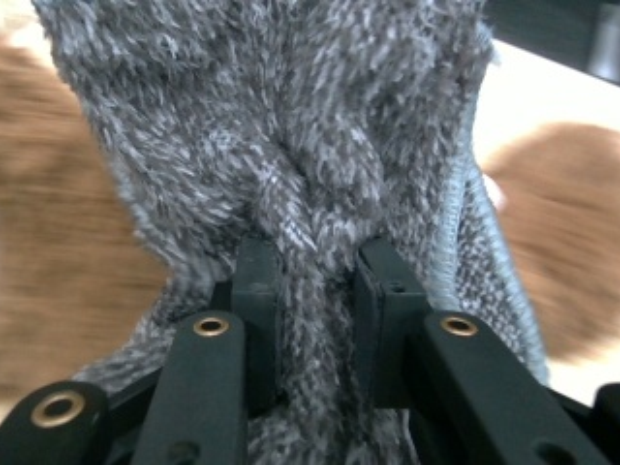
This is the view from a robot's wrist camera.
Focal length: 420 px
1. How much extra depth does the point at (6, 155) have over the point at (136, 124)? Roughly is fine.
about 5 in
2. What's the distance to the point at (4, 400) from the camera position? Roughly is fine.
about 7 in
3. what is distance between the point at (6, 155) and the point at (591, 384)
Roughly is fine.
about 13 in
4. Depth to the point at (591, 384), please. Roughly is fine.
about 9 in
